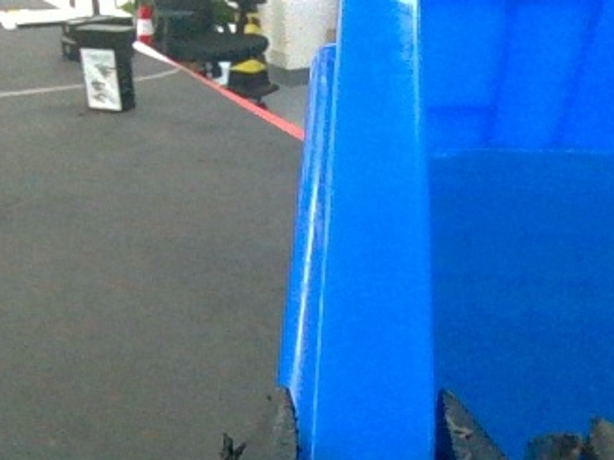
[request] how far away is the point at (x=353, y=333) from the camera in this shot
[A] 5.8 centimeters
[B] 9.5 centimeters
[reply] [B]
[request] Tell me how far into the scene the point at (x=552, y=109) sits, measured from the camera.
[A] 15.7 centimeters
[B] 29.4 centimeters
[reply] [B]
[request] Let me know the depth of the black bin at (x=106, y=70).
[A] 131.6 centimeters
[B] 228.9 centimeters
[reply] [A]
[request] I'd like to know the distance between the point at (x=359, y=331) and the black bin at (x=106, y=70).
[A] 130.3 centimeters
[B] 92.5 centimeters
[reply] [A]
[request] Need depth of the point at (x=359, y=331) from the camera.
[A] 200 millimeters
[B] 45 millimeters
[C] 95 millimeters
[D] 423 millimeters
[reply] [C]
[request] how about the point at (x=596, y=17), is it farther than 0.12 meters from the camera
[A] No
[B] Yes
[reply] [B]
